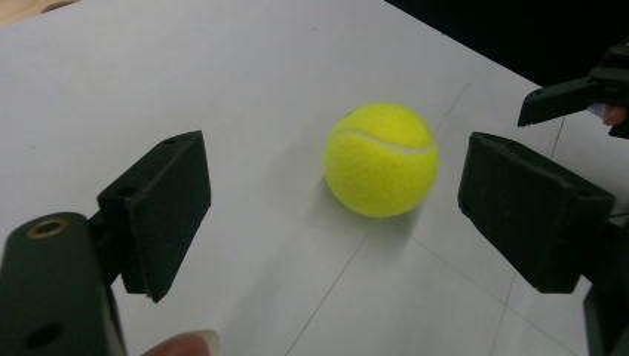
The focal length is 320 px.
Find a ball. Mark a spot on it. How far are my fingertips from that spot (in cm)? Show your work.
Where the fingertips would meet: at (328, 164), depth ≈ 10.8 cm
Ball: at (381, 157), depth ≈ 16.1 cm
Forward = object depth − fingertip depth = 16.1 − 10.8 = 5.3 cm
Right of the fingertips ≈ 2.9 cm
Down from the fingertips ≈ -0.6 cm
Total distance = √(forward² + right² + down²) = √(5.3² + 2.9² + (-0.6)²) = 6.1 cm
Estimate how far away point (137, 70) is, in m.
0.237
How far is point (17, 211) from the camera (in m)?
0.167
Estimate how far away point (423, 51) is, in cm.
33.0
